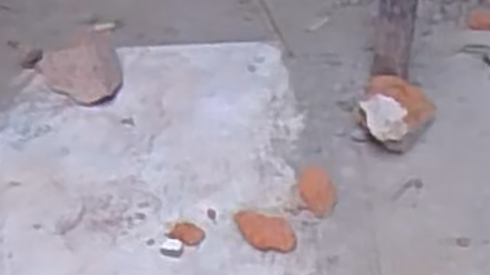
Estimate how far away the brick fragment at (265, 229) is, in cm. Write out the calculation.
Edge pixels: (237, 227), (297, 238)
Actual span: about 6.1 cm
Span in the image = sqrt((297 - 237)^2 + (238 - 227)^2) = 61 px
Focal length: about 950 px
Distance = focal length * actual span / span in the image = 950 * 6.1 / 61 = 95.0 cm
